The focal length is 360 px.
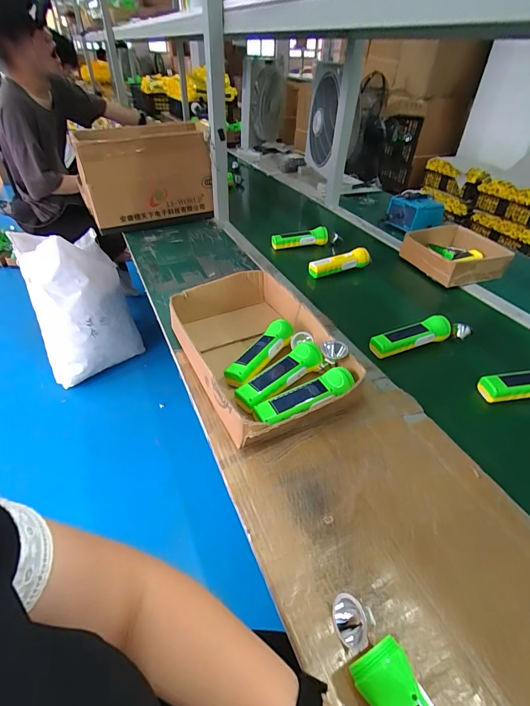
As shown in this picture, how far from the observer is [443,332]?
71.7 centimetres

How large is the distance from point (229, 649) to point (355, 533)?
0.673ft

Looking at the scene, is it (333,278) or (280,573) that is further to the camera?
(333,278)

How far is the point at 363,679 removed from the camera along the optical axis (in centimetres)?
31.1

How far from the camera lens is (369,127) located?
164.6 cm

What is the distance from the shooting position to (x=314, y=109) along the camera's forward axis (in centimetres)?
145.0

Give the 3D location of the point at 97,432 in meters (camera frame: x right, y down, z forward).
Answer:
(-0.677, 0.321, 1.445)

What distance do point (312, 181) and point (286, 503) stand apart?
1568 millimetres

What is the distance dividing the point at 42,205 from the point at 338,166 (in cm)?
115.5

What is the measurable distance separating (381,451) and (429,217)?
91.2cm

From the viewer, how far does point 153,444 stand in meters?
1.350

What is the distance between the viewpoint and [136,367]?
5.291 ft

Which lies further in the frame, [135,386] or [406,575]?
[135,386]

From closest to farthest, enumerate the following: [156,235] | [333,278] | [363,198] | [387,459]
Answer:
[387,459], [333,278], [156,235], [363,198]

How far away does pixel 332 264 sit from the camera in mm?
927

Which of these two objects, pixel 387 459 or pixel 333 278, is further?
pixel 333 278

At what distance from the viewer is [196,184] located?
1119mm

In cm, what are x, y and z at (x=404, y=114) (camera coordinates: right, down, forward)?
(79.3, -135.3, 203.3)

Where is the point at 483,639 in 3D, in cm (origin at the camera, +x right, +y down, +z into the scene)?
(22.2, 29.2, 36.5)

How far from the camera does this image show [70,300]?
1.371 m

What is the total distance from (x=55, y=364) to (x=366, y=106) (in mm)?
1960

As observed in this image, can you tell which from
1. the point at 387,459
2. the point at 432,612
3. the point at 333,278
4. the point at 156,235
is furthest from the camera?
the point at 156,235

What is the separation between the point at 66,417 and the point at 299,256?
45.19 inches
